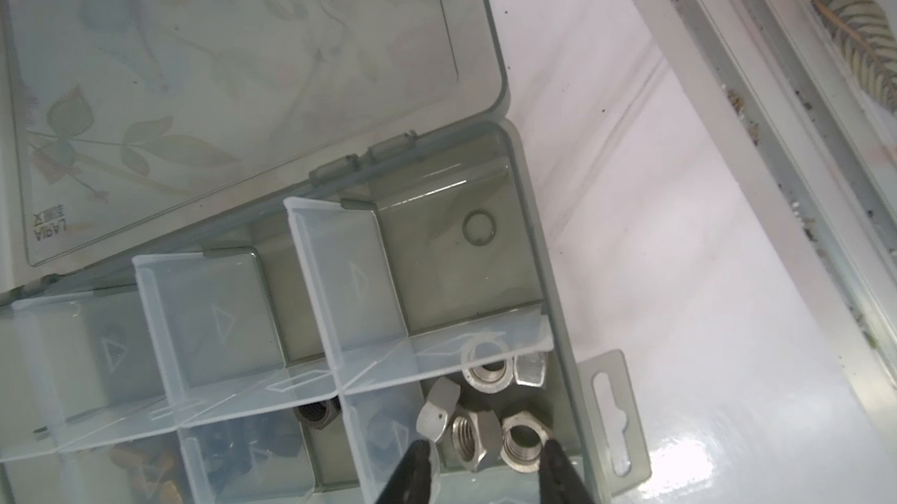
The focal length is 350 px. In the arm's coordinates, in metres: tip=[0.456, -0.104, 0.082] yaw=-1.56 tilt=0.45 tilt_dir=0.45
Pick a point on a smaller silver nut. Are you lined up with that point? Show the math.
Smaller silver nut: at (492, 375)
Spot straight below the gripper: (512, 384)
Error right in the image ≈ -0.009 m
Error up in the image ≈ 0.003 m
Image right, in the arm's axes = (cos(yaw), sin(yaw)) = (cos(-1.56), sin(-1.56)) = (0.011, -1.000)
Image up, in the arm's axes = (-sin(yaw), cos(yaw)) = (1.000, 0.011)
Move = error right × image right + error up × image up = -0.009 × (0.011, -1.000) + 0.003 × (1.000, 0.011) = (0.003, 0.009) m
New position = tip + move = (0.456, -0.104) + (0.003, 0.009) = (0.459, -0.095) m
Distance to move = √(0.003² + 0.009²) = 0.009 m
Lined up (within 0.02 m)? 0.009 < 0.02, so yes
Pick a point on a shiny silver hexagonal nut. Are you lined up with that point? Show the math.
Shiny silver hexagonal nut: at (443, 395)
Spot straight below the gripper: (512, 384)
Error right in the image ≈ -0.029 m
Error up in the image ≈ -0.005 m
Image right, in the arm's axes = (cos(yaw), sin(yaw)) = (cos(-1.56), sin(-1.56)) = (0.011, -1.000)
Image up, in the arm's axes = (-sin(yaw), cos(yaw)) = (1.000, 0.011)
Move = error right × image right + error up × image up = -0.029 × (0.011, -1.000) + (-0.005) × (1.000, 0.011) = (-0.005, 0.029) m
New position = tip + move = (0.456, -0.104) + (-0.005, 0.029) = (0.451, -0.075) m
Distance to move = √((-0.005)² + 0.029²) = 0.029 m
Lined up (within 0.02 m)? 0.029 ≥ 0.02, so no
